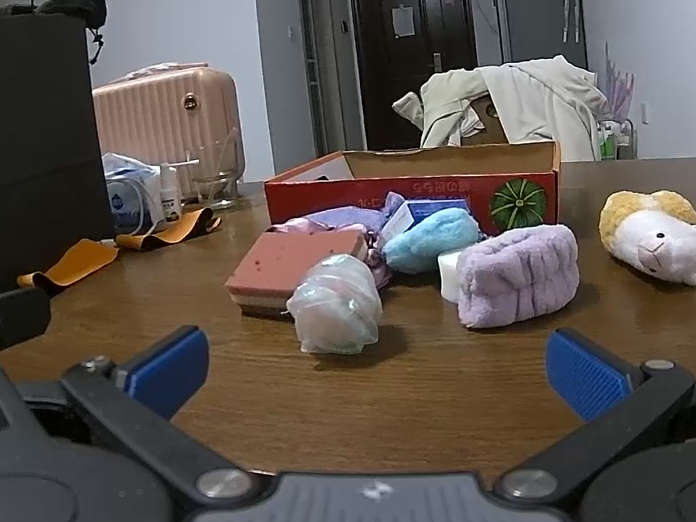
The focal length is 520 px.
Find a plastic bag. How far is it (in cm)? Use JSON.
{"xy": [336, 305], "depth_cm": 31.3}
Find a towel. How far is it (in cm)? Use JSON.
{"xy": [518, 284], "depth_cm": 33.6}
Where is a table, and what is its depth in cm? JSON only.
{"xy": [692, 333], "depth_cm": 28.9}
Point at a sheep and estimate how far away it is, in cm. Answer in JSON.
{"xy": [654, 239], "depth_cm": 35.3}
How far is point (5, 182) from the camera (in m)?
0.48
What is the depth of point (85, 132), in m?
0.60
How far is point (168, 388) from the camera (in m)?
0.11
